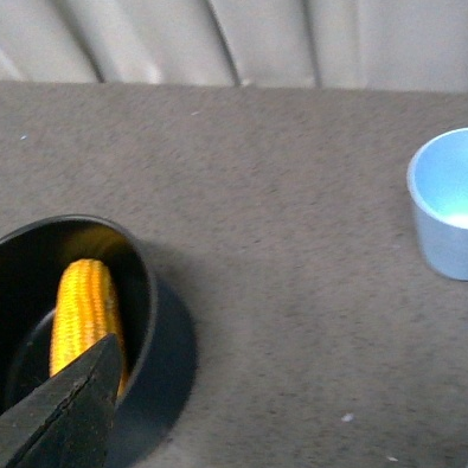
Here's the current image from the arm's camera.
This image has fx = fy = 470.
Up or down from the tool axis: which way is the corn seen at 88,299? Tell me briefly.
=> Move down.
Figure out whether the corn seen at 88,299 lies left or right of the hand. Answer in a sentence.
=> With the gripper as reference, the corn seen at 88,299 sits to the left.
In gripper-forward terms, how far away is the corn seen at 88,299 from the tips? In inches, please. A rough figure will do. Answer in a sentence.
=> The forward distance from the fingertips along the approach axis to the corn seen at 88,299 is 8 inches.
